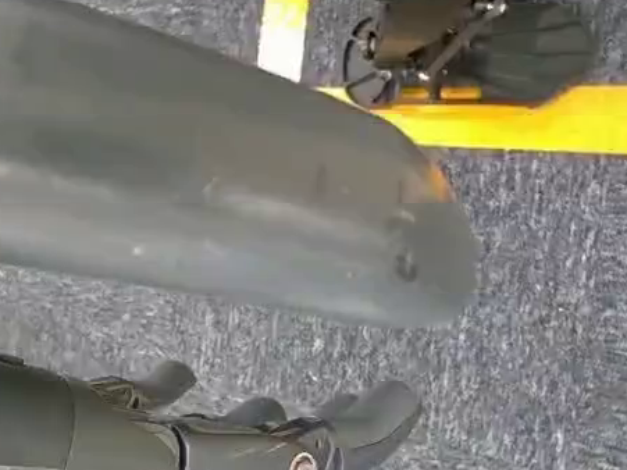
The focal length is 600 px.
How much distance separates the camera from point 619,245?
58.5 cm

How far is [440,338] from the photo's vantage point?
2.166 feet

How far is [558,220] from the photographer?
60.8 cm

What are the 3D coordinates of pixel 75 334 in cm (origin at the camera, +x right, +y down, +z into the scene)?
(-37.5, 15.7, 91.2)

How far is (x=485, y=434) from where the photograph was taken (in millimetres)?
640

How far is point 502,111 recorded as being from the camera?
630 mm

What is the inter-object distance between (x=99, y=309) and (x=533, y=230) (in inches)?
24.38

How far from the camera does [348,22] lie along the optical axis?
712mm

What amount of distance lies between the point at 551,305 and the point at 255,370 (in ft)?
1.19

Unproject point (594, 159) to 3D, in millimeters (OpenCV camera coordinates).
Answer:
(262, -71, 594)

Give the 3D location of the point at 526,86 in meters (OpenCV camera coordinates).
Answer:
(0.203, -0.142, 0.603)

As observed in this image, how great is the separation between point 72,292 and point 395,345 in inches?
20.63

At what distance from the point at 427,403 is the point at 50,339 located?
612 millimetres

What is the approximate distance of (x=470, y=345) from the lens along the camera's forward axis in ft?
2.12

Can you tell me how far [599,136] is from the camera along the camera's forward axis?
23.28 inches

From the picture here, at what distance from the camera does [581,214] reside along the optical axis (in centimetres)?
59.9

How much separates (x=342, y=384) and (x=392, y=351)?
77 mm

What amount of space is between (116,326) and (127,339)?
1.14 inches
